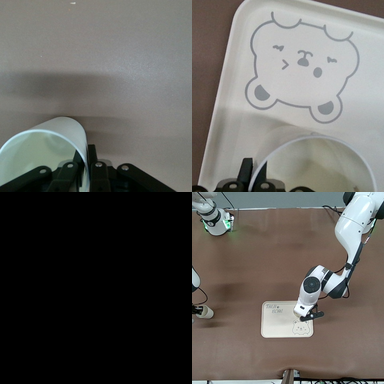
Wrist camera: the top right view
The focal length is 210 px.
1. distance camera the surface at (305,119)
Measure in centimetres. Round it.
It's roughly 20cm from the lens.
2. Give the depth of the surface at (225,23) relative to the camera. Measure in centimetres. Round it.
It's about 19cm away.
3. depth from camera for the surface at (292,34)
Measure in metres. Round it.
Estimated at 0.19m.
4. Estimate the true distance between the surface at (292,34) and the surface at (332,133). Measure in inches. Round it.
It's about 4in.
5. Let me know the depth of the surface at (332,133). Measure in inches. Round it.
The depth is 8in.
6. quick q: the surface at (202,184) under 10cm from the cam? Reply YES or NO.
NO
